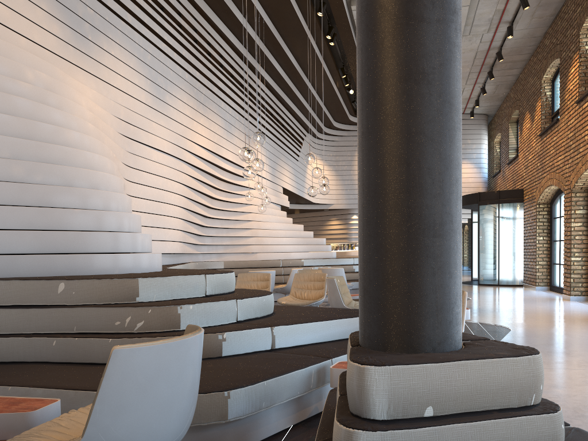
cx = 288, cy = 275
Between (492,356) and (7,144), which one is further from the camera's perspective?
(7,144)

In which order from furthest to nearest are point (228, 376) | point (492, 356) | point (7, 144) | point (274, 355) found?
point (7, 144)
point (274, 355)
point (228, 376)
point (492, 356)

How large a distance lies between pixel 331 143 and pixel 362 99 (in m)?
17.7

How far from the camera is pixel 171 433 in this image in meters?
1.86

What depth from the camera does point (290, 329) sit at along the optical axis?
3631 mm

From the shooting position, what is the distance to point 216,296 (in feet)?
12.9

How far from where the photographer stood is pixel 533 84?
13.2 m

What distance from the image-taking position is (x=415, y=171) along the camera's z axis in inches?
66.8

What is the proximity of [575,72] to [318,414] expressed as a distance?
9.77 metres

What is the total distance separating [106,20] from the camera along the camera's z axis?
231 inches

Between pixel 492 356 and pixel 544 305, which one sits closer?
pixel 492 356

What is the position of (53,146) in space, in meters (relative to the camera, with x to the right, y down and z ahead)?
(-1.91, -1.05, 4.12)

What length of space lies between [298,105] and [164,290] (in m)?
12.6

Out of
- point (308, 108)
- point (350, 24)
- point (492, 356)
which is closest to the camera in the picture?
point (492, 356)

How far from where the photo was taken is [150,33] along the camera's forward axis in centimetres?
685

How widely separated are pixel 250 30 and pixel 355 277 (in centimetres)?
594

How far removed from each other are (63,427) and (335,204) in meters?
17.6

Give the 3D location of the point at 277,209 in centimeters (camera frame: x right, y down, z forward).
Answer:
(-29, -172, 1320)

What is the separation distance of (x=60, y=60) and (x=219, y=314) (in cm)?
338

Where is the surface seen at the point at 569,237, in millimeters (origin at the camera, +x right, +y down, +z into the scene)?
(5699, -765, 10238)

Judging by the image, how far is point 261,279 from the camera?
778 centimetres

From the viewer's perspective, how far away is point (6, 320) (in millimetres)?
3289

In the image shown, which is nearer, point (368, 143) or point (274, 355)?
point (368, 143)
